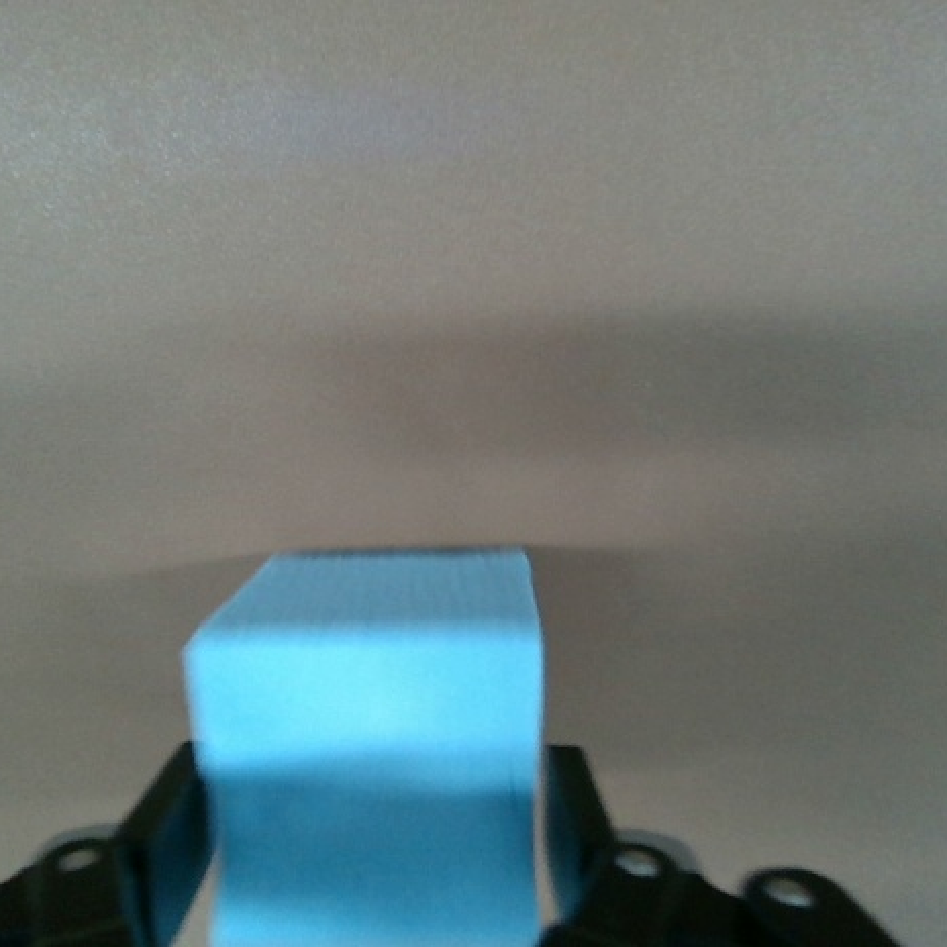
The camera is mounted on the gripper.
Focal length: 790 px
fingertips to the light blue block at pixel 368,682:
39 millimeters
